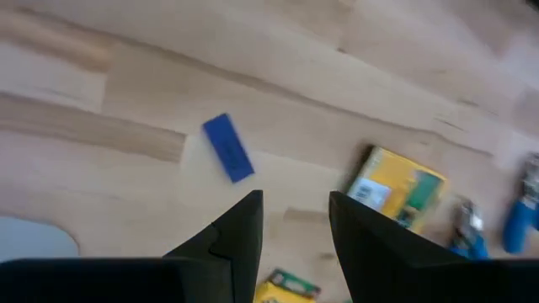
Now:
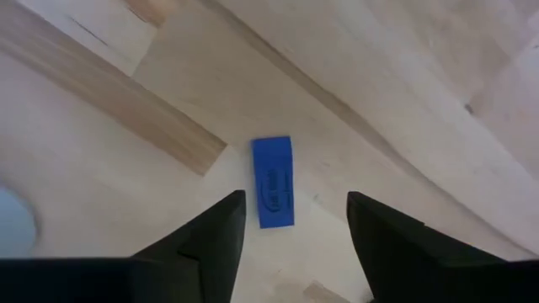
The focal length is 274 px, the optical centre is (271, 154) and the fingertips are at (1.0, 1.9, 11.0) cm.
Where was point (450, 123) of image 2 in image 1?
[332, 64]
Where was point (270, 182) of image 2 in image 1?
[226, 148]
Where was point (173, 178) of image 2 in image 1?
[158, 171]
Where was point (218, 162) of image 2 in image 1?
[186, 149]
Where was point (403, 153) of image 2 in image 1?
[309, 95]
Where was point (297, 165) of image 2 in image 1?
[240, 130]
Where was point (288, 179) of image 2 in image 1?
[239, 142]
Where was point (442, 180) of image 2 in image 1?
[344, 104]
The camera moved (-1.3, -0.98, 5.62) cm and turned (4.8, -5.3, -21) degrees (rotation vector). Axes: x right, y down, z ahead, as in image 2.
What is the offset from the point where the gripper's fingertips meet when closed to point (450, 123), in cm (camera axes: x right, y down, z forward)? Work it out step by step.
In image 1: (332, 64)
Lens distortion: small
Without the rotation = (332, 64) rotated by (-4.8, 5.3, 21) degrees = (382, 118)
Parallax in x = 382 - 450 = -68 px
Pixels from centre = 382 - 271 = 111 px
Depth = (focal length * move right - pixels from centre * move ahead) / parallax = (274 * (-1.3) - 111 * 5.62) / (-68) = (-356.2 - 623.82) / (-68) = -980.02 / (-68) = 14.4 cm
Right of the camera = (x - centre x) * depth / focal length = (450 - 271) * 14.4 / 274 = 9.4 cm
Down from the camera = (y - centre y) * depth / focal length = (123 - 154) * 14.4 / 274 = -1.6 cm
Offset = (right, down, depth) - fingertips = (9.4, -1.6, 14.4) - (1.0, 1.9, 11.0) = (8.4, -3.5, 3.4) cm
Between the fingers? no
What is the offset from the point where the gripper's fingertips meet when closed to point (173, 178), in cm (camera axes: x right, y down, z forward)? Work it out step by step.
In image 1: (158, 171)
Lens distortion: small
Without the rotation = (158, 171) rotated by (-4.8, 5.3, 21) degrees = (183, 157)
Parallax in y = 157 - 178 = -21 px
Pixels from centre = 157 - 154 = 3 px
Depth = (focal length * move down - pixels from centre * move ahead) / parallax = (274 * (-0.98) - 3 * 5.62) / (-21) = (-268.52 - 16.86) / (-21) = -285.38 / (-21) = 13.6 cm
Right of the camera = (x - centre x) * depth / focal length = (173 - 271) * 13.6 / 274 = -4.9 cm
Down from the camera = (y - centre y) * depth / focal length = (178 - 154) * 13.6 / 274 = 1.2 cm
Offset = (right, down, depth) - fingertips = (-4.9, 1.2, 13.6) - (1.0, 1.9, 11.0) = (-5.9, -0.7, 2.6) cm
Between the fingers? no
